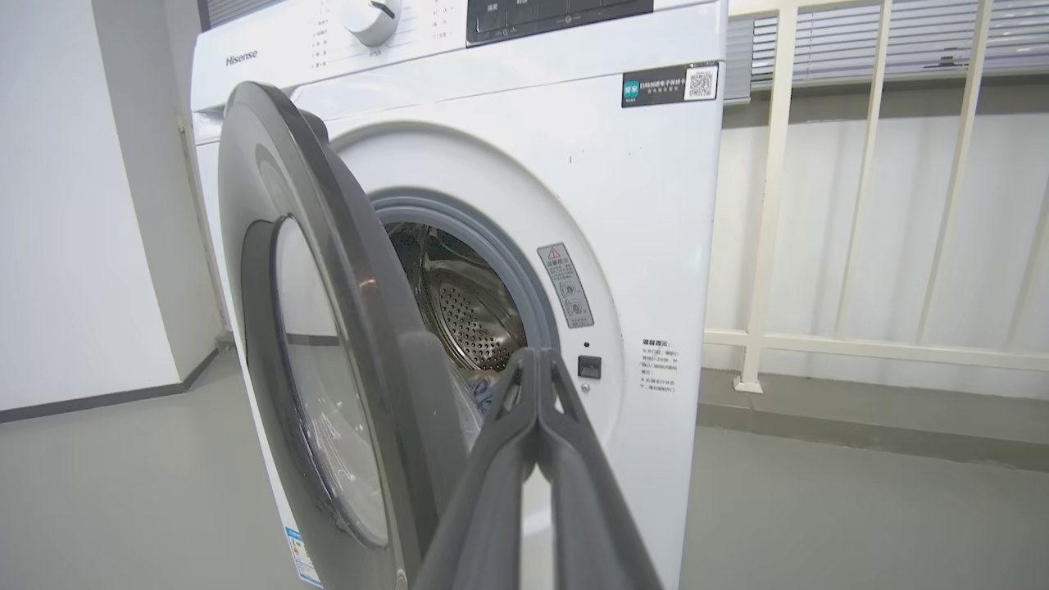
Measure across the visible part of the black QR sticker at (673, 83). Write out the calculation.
Real size ≈ 6.8 cm
Edges: (622, 88), (718, 79)
Size in the image = √((718 − 622)² + (88 − 79)²) = 96 px
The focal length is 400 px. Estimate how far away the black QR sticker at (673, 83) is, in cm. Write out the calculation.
Distance = focal length × real size / size in the image = 400 × 6.8 / 96 = 28.3 cm
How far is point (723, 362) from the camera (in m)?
1.118
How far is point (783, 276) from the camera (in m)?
1.018
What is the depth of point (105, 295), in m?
1.304
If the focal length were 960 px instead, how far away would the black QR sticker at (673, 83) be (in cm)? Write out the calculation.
Distance = focal length × real size / size in the image = 960 × 6.8 / 96 = 68.0 cm
